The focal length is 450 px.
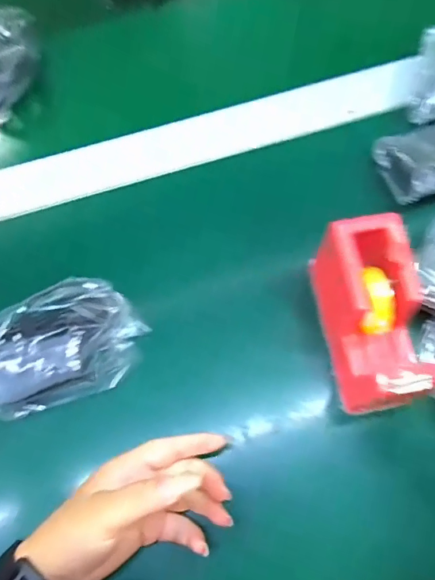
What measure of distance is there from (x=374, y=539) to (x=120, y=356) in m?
0.242

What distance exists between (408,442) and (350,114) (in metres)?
0.312

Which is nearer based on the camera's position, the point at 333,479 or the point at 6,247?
the point at 333,479

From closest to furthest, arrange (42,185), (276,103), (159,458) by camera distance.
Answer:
(159,458) < (42,185) < (276,103)

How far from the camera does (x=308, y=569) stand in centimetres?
32.5

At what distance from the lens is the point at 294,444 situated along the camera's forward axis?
36.2 cm

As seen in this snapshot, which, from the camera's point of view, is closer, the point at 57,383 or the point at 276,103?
the point at 57,383

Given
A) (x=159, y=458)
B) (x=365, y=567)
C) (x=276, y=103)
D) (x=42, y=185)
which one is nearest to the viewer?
(x=159, y=458)

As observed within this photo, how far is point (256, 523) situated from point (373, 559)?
9.2cm

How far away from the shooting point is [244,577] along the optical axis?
32.7cm

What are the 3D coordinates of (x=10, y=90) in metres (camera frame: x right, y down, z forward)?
(-0.195, -0.184, 0.454)

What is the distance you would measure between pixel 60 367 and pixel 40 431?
0.173 metres

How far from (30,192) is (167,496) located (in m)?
0.302

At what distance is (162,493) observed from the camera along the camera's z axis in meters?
0.246

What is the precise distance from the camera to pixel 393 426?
1.134 feet

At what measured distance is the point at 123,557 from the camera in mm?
287

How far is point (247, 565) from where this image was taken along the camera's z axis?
0.331 m

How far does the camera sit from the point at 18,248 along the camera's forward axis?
0.427 m

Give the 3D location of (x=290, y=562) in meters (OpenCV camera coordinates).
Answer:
(0.057, 0.214, 0.330)

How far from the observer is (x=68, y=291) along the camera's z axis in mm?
343

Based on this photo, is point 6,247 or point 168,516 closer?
point 168,516

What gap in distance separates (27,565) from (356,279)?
27.6 cm

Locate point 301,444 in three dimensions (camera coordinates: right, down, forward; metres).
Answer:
(0.070, 0.129, 0.361)
